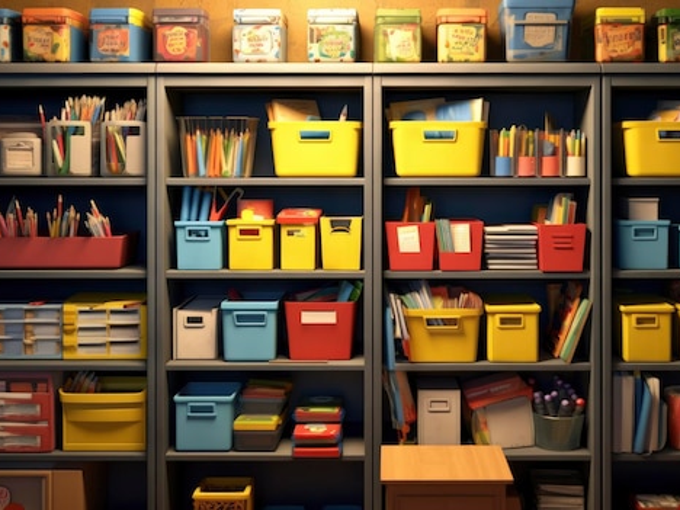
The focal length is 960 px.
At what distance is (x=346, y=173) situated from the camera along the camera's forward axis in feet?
12.2

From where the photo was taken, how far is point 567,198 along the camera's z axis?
146 inches

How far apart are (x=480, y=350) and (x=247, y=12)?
1646 millimetres

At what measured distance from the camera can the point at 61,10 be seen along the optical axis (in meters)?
3.70

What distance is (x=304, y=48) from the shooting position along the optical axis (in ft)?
13.2

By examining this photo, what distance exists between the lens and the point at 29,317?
12.4 ft

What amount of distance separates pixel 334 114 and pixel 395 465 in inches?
65.1

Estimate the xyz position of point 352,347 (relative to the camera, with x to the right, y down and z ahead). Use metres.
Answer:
(0.05, 0.37, 3.83)

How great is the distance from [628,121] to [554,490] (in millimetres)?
1493

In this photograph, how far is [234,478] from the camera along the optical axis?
3904 mm

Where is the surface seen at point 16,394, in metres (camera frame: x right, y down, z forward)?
(-1.26, 0.54, 3.76)

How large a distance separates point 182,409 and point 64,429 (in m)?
0.47

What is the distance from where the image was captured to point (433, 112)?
3803mm

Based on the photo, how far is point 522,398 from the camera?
3.76 metres

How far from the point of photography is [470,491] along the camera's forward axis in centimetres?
286

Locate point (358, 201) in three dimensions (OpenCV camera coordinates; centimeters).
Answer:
(8, -23, 405)

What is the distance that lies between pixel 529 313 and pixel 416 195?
2.14ft

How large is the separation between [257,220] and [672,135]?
162 cm
